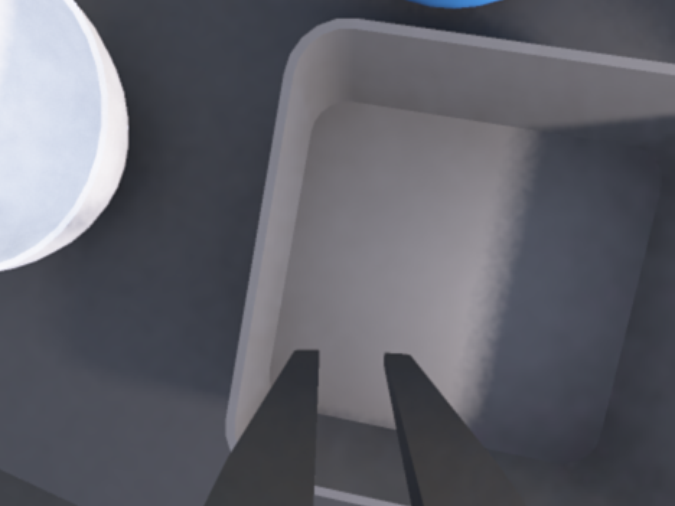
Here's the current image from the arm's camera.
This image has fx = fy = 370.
Camera distance of the bin at column 527, row 273 (inches)? Number only. 9.1
The surface at column 590, row 143 is how far from the camera (inches)? Number only. 9.1
What's the depth of the surface at column 674, row 78 in this frame (inches)? Number only. 6.3
Estimate the real-world distance between the surface at column 590, row 143 and the bin at column 527, row 273. [inches] Number only. 3.3
how far away is the surface at column 206, row 156 from the camera in this shot
[inches] Number only. 9.4
Which lies at the greater depth: the surface at column 316, row 490 or the surface at column 181, row 80? surface at column 181, row 80
Can you tell how far the surface at column 149, row 447 is from the camera (inches)? Number only. 9.4
Distance of the surface at column 558, row 340 from camera < 20 inches? Return a boolean. true
